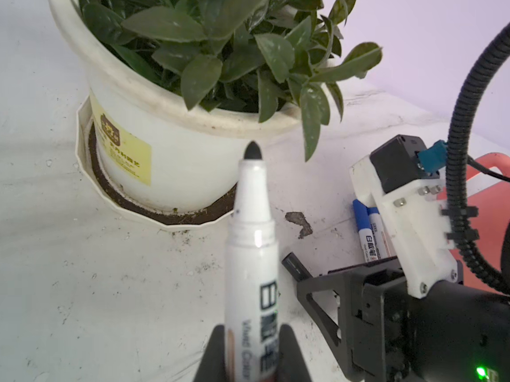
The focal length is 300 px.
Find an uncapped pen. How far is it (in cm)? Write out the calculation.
Position in the image: (251, 234)
Edges: (224, 292), (278, 292)
Size in the image = 278 - 224 = 54 px
Physical size ≈ 1.3 cm
Depth = focal length * physical size / size in the image = 300 * 1.3 / 54 = 7.2 cm
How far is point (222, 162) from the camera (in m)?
0.196
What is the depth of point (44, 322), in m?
0.190
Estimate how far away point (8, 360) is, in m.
0.176
